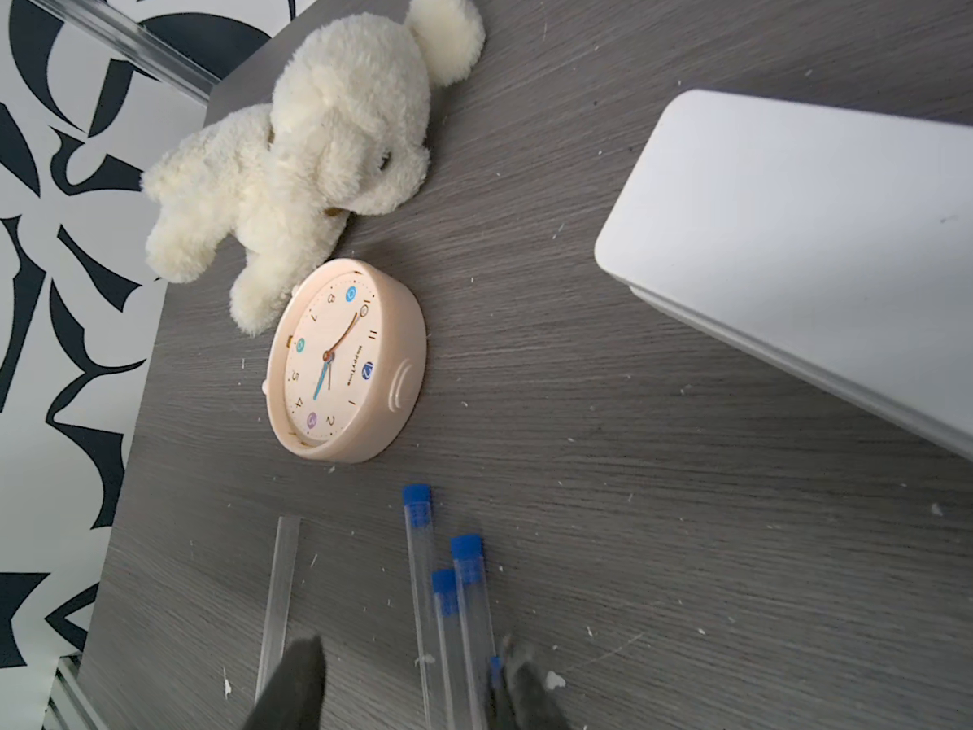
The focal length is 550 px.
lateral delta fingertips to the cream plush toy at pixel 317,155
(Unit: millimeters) left: 62 mm
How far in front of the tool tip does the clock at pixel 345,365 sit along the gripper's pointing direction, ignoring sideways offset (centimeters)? approximately 24 cm
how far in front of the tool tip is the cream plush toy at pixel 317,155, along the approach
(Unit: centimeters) approximately 26 cm
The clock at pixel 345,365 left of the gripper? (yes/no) yes
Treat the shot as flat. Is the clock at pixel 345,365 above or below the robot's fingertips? above
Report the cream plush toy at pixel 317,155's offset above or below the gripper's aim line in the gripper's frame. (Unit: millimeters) up: 44 mm
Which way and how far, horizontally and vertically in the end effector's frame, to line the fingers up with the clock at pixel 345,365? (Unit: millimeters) left: 51 mm; down: 70 mm
